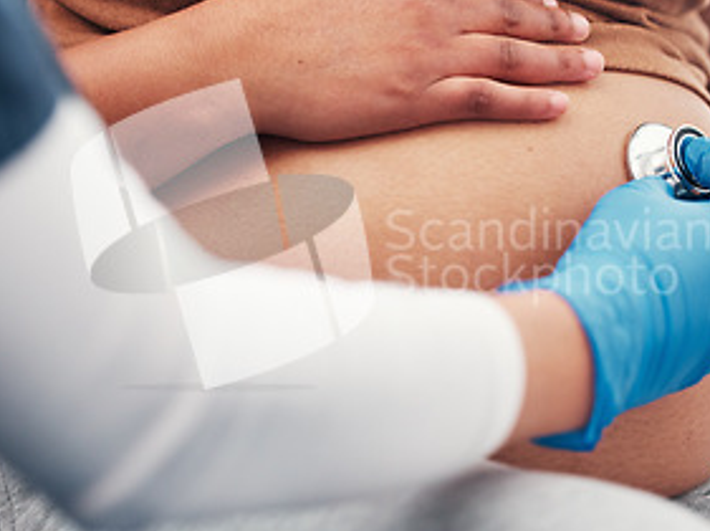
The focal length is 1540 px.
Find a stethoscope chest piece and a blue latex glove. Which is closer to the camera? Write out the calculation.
Stethoscope chest piece: pixel (665, 158), depth: about 77.9 cm
Blue latex glove: pixel (670, 284), depth: about 66.0 cm
Compare the depths: 66.0 < 77.9
Closer to the camera: blue latex glove
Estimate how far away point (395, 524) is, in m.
0.632
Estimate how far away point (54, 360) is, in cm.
52.3
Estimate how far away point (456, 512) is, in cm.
62.9
